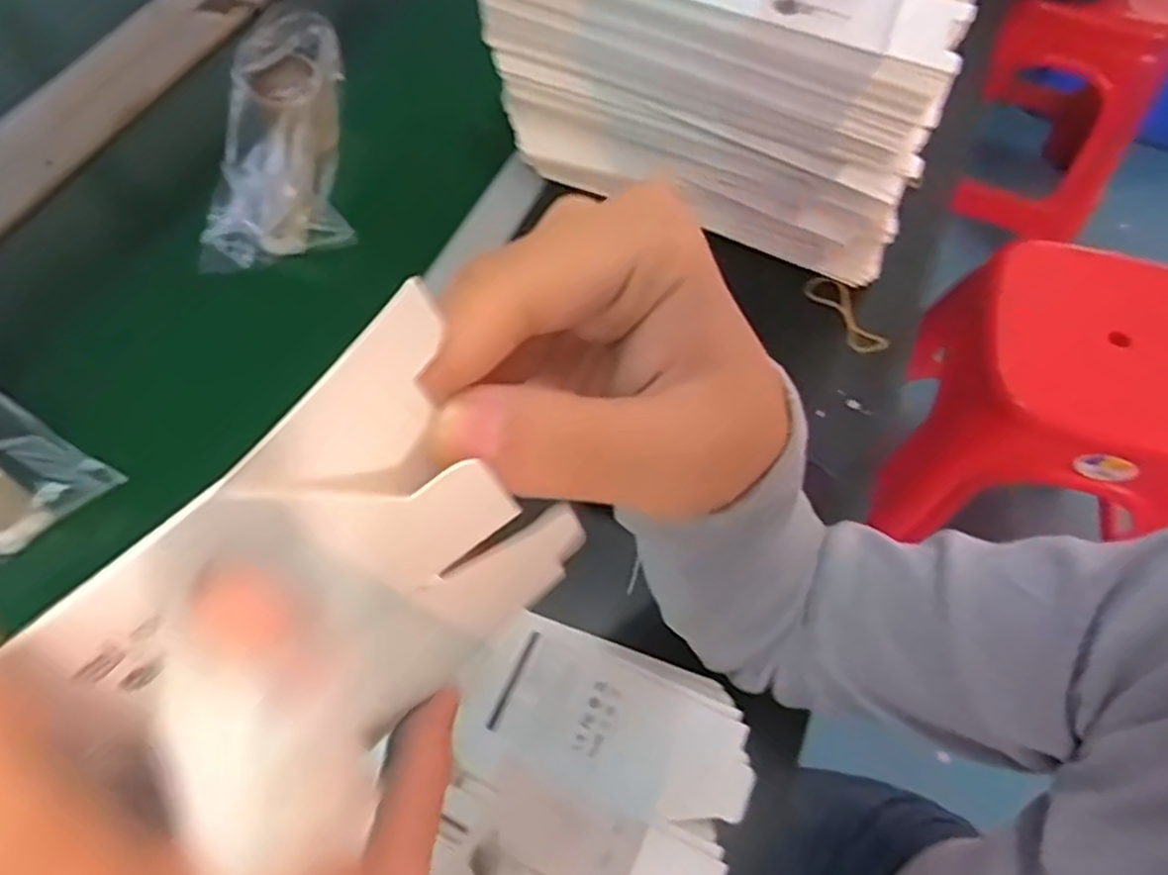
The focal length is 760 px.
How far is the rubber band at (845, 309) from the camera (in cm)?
54.4
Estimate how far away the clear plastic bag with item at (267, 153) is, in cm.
57.4
